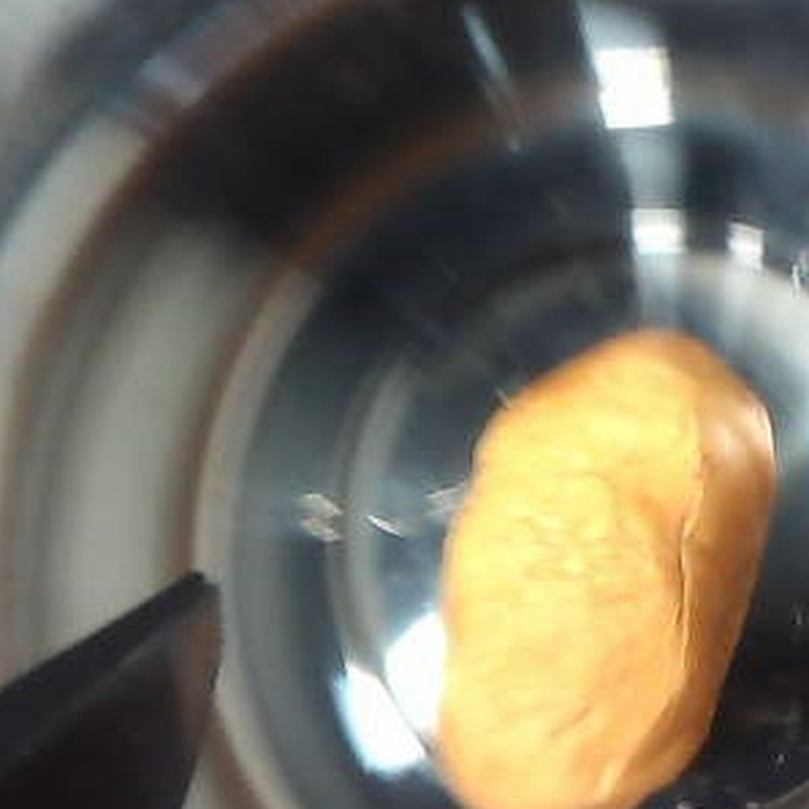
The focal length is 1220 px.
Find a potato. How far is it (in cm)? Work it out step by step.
Pixel: (601, 557)
Opposite edges: (450, 544), (739, 626)
Span in the image = sqrt((739 - 450)**2 + (626 - 544)**2) = 300 px
Actual span ~ 5.1 cm
Distance = focal length * actual span / span in the image = 1220 * 5.1 / 300 = 20.7 cm
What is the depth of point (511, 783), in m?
0.194
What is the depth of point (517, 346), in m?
0.281
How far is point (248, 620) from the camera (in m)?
0.254
